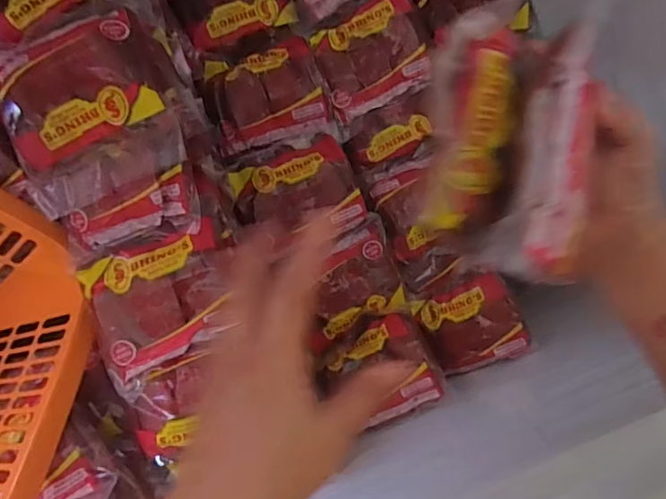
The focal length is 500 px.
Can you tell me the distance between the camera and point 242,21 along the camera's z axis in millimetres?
532

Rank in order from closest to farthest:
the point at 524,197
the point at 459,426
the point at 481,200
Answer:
the point at 524,197 < the point at 481,200 < the point at 459,426

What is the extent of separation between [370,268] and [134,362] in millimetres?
254

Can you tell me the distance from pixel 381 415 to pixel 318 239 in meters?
0.34

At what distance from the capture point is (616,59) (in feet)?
1.56

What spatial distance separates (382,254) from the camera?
0.55 m

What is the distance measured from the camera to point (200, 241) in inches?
16.17

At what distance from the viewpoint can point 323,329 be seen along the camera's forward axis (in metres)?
0.55

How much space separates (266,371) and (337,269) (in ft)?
0.97

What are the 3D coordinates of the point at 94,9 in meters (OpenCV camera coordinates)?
(-0.199, -0.201, 0.419)

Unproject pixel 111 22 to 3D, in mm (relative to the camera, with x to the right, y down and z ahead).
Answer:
(-182, -187, 412)

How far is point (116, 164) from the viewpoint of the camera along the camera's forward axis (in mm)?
412

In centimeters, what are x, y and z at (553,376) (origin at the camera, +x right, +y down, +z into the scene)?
(20.7, 11.9, 47.0)

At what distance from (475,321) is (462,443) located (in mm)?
144

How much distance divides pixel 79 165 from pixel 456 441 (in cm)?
40.4

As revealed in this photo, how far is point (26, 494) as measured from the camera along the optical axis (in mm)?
374

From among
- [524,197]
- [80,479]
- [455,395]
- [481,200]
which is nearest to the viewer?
[524,197]

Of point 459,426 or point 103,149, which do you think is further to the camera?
point 459,426

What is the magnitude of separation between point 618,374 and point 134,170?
434 millimetres

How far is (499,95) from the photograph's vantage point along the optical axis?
278mm

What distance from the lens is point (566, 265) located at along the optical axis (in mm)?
254

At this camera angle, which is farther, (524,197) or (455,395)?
(455,395)
